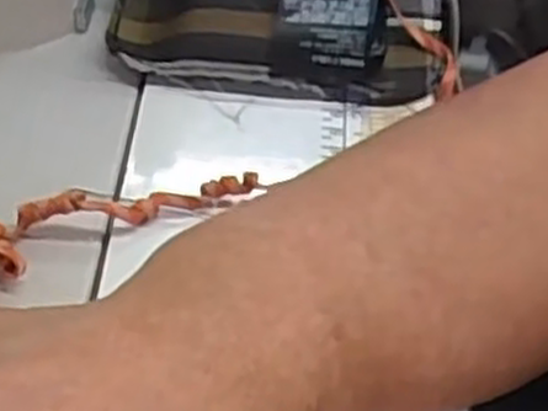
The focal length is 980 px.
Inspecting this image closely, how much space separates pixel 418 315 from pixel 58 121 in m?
0.163

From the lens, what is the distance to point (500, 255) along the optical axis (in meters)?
0.251

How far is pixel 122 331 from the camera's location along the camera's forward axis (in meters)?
0.219

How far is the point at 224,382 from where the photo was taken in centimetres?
21.4

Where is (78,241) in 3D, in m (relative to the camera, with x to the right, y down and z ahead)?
(-0.061, 0.011, 0.305)

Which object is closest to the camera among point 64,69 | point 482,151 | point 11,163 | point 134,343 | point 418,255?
point 134,343

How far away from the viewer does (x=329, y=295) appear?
0.753 ft

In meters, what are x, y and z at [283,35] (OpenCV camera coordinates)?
(0.004, -0.063, 0.360)

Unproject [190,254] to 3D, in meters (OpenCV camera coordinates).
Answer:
(-0.020, 0.012, 0.237)

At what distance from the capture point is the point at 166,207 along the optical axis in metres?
0.311

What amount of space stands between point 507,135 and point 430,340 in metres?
0.070

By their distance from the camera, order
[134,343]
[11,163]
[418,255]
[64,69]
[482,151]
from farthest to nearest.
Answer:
[64,69]
[11,163]
[482,151]
[418,255]
[134,343]

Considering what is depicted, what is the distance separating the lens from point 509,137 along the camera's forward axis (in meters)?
0.275

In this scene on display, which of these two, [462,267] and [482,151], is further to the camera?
[482,151]

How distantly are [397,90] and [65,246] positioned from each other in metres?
0.135

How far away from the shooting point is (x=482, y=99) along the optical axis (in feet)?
0.958

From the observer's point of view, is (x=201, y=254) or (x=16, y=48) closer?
(x=201, y=254)

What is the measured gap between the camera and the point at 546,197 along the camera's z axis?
26.5 centimetres

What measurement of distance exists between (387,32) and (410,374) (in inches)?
7.25

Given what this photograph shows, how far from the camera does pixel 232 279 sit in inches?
9.02

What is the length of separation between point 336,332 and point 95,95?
16.6 centimetres

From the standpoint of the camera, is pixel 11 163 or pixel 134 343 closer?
pixel 134 343

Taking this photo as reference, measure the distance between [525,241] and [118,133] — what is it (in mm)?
151
